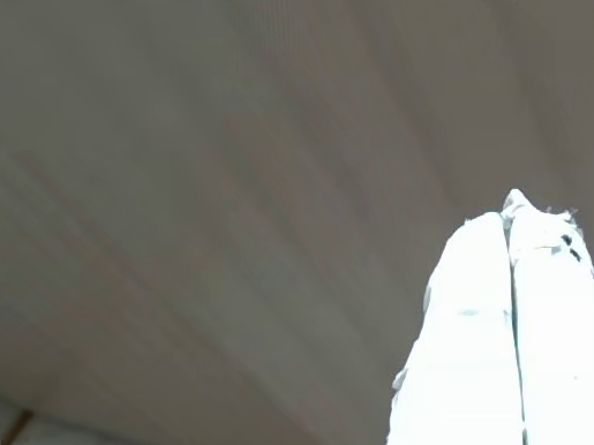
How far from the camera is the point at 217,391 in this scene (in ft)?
2.454

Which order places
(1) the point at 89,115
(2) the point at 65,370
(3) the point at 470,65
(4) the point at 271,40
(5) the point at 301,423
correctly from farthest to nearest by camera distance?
(2) the point at 65,370 > (5) the point at 301,423 > (1) the point at 89,115 > (4) the point at 271,40 > (3) the point at 470,65

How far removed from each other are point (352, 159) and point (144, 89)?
0.385 feet

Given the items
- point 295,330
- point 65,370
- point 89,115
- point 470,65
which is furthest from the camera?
point 65,370

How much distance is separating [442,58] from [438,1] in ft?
0.081

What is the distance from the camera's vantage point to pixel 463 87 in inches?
11.30

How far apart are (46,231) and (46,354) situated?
1.160ft

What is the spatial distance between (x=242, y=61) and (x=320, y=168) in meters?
0.065

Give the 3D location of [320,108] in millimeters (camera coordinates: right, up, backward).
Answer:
(12, 51, -342)

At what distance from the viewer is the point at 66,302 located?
0.736 metres

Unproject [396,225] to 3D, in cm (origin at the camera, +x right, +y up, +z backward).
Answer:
(5.2, -0.2, -38.2)

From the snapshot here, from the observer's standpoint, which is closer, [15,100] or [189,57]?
[189,57]

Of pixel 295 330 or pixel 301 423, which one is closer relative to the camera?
pixel 295 330

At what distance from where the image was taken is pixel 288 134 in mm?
370

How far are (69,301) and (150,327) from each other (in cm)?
9.1

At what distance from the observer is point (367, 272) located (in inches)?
16.95

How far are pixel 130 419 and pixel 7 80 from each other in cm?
63.4

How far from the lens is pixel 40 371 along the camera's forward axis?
3.368 ft

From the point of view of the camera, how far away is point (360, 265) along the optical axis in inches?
16.94

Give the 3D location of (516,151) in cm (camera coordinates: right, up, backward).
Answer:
(9.0, 3.0, -29.8)

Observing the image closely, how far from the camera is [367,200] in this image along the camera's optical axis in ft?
1.236

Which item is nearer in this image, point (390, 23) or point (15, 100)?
point (390, 23)

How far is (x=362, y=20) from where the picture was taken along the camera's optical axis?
0.289m
